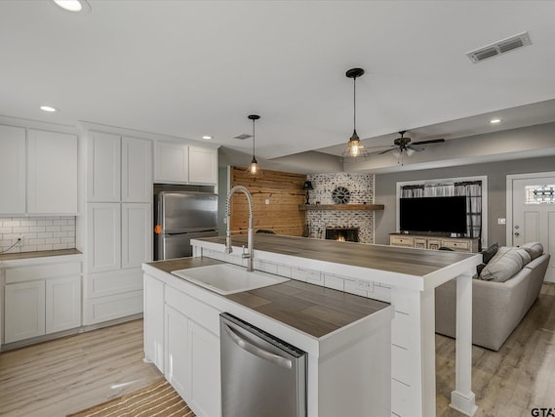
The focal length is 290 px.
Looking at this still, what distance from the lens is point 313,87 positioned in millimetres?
2519

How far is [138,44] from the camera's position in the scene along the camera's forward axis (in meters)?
1.79

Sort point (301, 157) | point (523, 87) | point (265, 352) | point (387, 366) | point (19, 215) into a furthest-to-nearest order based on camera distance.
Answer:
1. point (301, 157)
2. point (19, 215)
3. point (523, 87)
4. point (387, 366)
5. point (265, 352)

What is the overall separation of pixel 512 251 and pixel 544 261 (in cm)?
105

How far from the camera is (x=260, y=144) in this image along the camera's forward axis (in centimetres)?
461

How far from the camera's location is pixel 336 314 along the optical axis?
1.41 meters

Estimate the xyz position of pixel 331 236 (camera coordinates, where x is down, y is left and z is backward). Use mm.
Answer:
(724, -1364, -7608)

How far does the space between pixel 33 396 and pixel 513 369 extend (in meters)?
3.99

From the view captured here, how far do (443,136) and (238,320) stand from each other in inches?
211

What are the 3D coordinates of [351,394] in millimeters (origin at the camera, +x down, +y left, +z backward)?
(834, -332, -1341)

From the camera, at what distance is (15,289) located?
9.58 ft

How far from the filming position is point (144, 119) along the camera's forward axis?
128 inches

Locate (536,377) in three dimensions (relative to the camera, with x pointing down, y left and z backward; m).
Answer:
(1.41, -2.16, -2.55)

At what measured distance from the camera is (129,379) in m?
2.45

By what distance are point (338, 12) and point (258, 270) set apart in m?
1.81

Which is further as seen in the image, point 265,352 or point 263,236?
point 263,236

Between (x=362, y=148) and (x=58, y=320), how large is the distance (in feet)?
12.1

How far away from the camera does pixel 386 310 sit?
1.51 metres

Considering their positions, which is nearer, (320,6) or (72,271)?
(320,6)

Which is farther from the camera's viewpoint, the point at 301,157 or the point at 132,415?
the point at 301,157

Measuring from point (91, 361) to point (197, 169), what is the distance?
2.66m

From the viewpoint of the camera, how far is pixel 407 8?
60.3 inches

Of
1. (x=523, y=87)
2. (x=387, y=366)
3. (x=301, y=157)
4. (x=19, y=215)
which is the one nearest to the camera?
(x=387, y=366)
